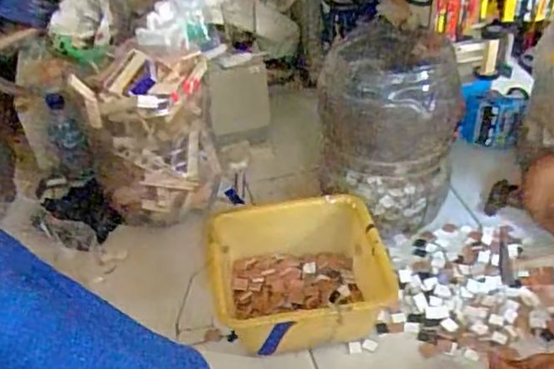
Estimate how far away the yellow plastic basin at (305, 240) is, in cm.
104.0
